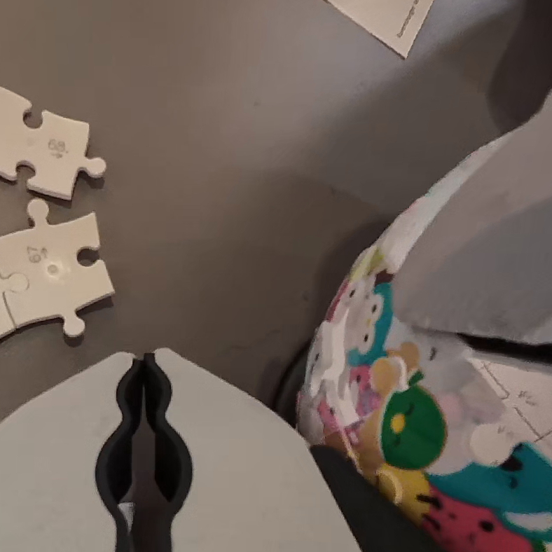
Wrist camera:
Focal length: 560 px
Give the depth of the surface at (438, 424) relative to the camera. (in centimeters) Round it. Around 9 cm
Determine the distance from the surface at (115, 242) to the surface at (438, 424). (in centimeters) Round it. Around 11 cm
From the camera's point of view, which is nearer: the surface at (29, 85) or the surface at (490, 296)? The surface at (490, 296)
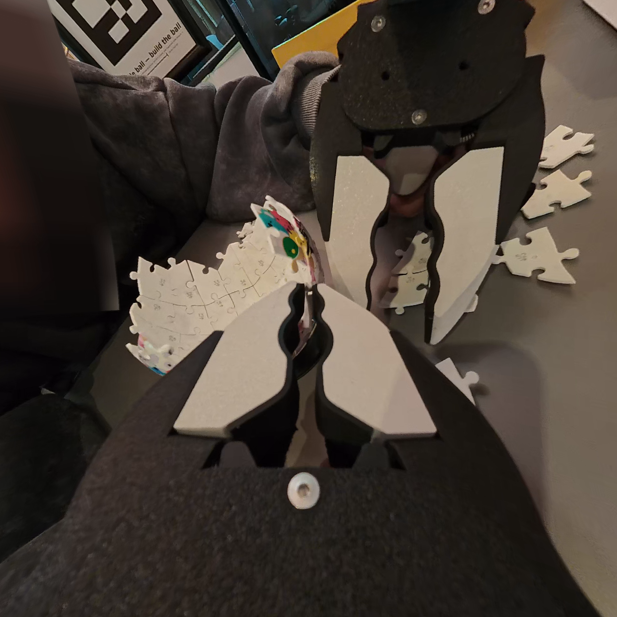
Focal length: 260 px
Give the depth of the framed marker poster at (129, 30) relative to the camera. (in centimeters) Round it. Around 55 cm
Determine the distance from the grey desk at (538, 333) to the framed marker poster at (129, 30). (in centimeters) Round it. Around 88 cm
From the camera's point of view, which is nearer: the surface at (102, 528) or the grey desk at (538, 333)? The surface at (102, 528)
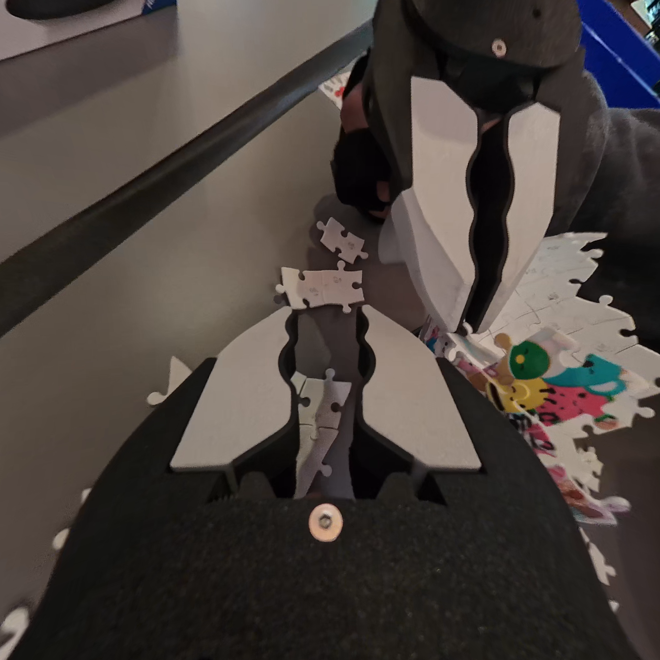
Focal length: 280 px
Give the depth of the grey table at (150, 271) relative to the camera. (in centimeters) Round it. Around 15 cm
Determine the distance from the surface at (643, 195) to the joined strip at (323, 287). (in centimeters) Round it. Around 31 cm
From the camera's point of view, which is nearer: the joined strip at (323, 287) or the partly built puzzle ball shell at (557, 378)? The partly built puzzle ball shell
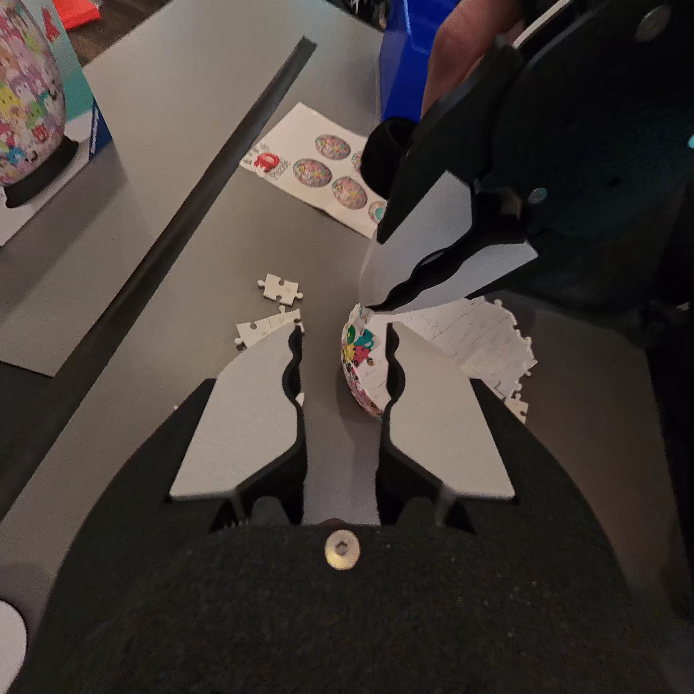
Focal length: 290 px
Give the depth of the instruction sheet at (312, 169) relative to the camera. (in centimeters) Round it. Around 35 cm
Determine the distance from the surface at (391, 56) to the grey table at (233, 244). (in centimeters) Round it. Around 35 cm
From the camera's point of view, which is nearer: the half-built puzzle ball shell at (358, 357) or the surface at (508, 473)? The surface at (508, 473)
